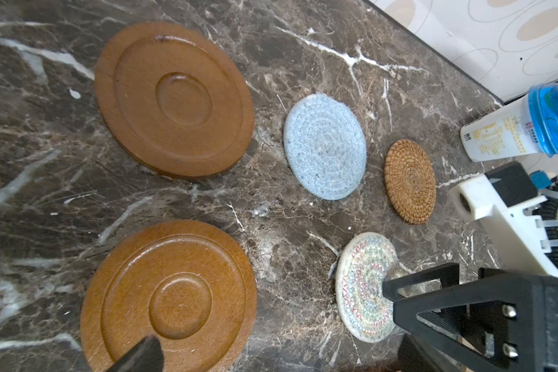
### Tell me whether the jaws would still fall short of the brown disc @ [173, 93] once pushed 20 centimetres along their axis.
no

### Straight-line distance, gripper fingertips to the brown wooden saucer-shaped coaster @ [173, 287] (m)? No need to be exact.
0.10 metres

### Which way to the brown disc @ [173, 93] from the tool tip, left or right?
left

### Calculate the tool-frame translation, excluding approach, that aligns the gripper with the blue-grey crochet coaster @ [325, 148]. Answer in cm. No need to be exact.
right 5 centimetres, up 3 centimetres

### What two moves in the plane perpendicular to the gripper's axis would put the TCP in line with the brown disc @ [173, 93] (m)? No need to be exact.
left 0.08 metres, up 0.08 metres

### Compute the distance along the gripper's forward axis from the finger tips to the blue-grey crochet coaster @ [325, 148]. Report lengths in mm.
185 millimetres

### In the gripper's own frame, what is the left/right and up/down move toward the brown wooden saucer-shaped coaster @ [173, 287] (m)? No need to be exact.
left 0.07 metres, down 0.03 metres

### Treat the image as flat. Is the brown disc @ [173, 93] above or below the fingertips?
above

